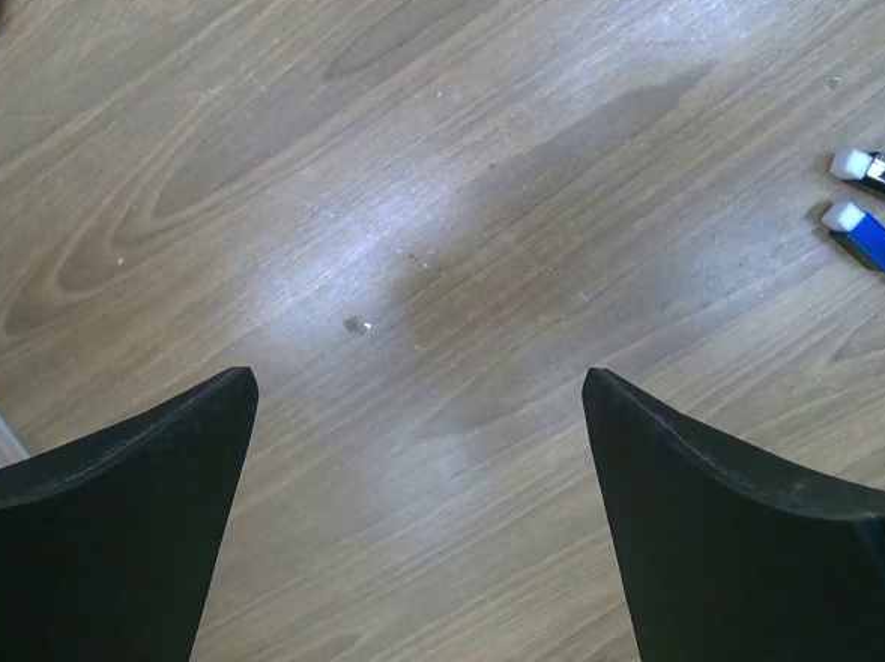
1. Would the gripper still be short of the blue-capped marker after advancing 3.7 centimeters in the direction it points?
Yes
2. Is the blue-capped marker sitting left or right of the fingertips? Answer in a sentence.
Horizontally, the blue-capped marker is offset from the gripper to the right.
